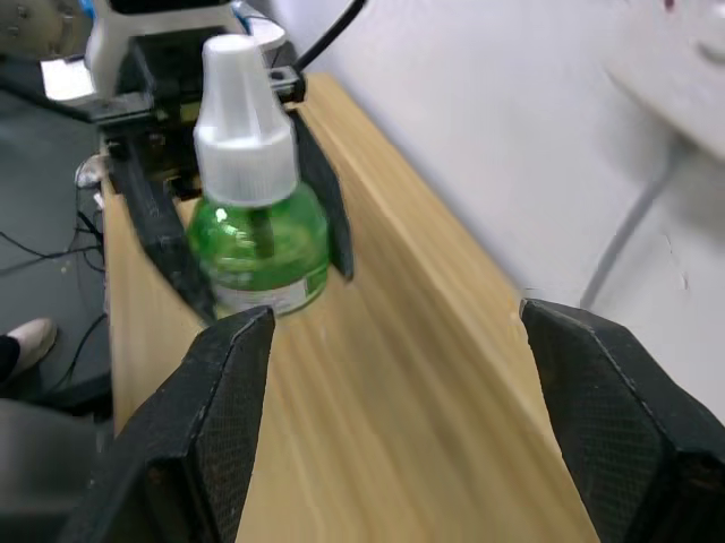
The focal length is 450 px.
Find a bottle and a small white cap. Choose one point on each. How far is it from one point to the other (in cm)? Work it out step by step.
Bottle: pixel (257, 229), depth ≈ 12.8 cm
Small white cap: pixel (242, 132), depth ≈ 11.4 cm
Gap across the image ≈ 2.3 cm
Depth gap = 12.8 - 11.4 = 1.4 cm
Distance = √(gap across the image² + depth gap²) = √(2.3² + 1.4²) = 2.7 cm
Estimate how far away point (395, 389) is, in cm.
29.3
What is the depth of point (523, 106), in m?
0.314
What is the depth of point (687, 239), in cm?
21.9
